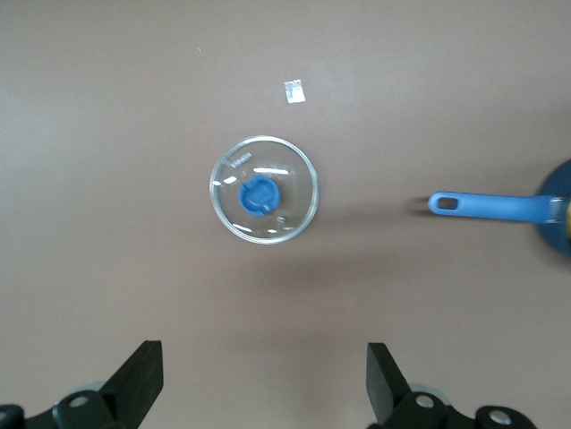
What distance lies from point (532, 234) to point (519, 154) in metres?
0.123

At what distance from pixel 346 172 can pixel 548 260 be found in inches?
13.21

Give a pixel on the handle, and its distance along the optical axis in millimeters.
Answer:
[491, 206], 430 millimeters

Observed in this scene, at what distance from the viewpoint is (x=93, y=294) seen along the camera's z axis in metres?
0.634

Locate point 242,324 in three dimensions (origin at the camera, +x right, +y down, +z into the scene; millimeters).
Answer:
(-75, 194, 609)

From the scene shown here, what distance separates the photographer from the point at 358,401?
0.613 meters

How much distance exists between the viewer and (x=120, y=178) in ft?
1.904

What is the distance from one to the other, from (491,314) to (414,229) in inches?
7.49

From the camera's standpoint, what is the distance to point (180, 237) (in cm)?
58.9

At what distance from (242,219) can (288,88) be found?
0.712 feet

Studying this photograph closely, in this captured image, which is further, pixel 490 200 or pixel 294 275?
pixel 294 275

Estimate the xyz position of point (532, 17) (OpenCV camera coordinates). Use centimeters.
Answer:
(32.9, -26.2, 45.9)

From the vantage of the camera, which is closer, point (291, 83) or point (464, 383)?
point (291, 83)

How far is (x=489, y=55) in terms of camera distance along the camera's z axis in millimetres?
474

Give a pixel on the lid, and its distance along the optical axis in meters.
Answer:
[264,190], 0.508 meters

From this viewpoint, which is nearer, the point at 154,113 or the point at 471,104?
the point at 471,104

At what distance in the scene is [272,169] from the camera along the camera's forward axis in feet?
1.789

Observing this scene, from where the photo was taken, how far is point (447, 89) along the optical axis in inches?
19.28

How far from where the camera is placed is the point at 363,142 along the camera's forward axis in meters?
0.520
